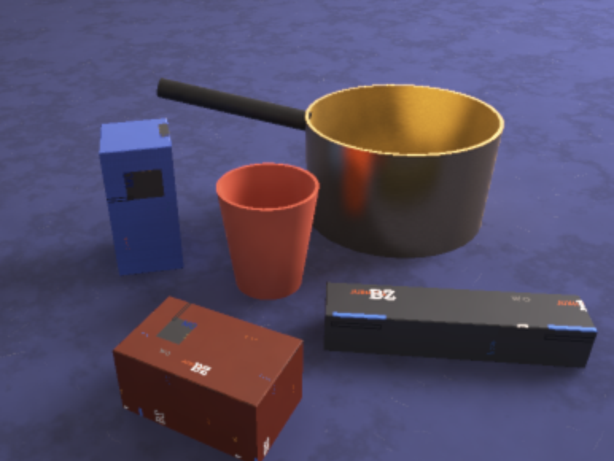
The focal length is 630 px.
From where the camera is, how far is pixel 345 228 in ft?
2.166

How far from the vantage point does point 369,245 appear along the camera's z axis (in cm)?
65.7

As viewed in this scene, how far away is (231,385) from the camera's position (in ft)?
1.361

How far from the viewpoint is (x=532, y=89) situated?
109.7 cm

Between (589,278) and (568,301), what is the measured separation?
0.364 ft

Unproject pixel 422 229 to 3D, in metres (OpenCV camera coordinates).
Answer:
(0.112, 0.000, 0.642)

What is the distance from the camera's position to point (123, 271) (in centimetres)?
61.6

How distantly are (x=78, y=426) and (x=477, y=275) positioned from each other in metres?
0.393

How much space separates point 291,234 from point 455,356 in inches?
6.60

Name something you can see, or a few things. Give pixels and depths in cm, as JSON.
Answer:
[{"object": "box", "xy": [458, 325], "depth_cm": 51.3}, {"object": "cup", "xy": [268, 232], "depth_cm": 54.2}]

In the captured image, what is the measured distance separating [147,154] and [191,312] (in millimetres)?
165

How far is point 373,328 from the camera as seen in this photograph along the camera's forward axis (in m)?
0.519

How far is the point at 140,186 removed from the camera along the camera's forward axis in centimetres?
57.5

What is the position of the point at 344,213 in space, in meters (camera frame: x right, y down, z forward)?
(0.037, -0.016, 0.653)

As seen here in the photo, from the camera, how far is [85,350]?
1.720 ft
